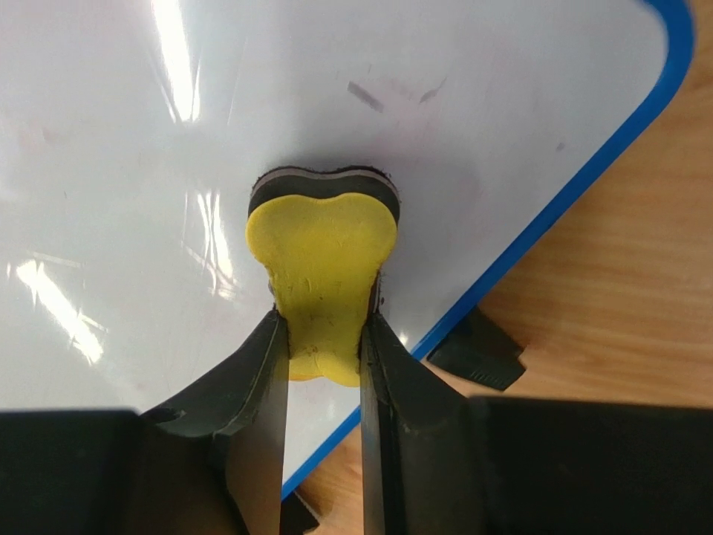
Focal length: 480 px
What is the depth separation between the spot at x=324, y=181 and the spot at x=544, y=241, the farther of the two? In inches, please. No need to be exact. Say it as you would aloud.
two inches
What's the distance to the spot at x=380, y=376 from the camera position? In inches, please. No need to be exact. Say it as you would aloud.
four inches
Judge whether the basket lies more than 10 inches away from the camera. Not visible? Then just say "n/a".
n/a
What's the z-distance of the yellow eraser from the camera? In inches, please. No need to be exact. Say it as you would aloud. Not visible? Then just say "n/a".
five inches
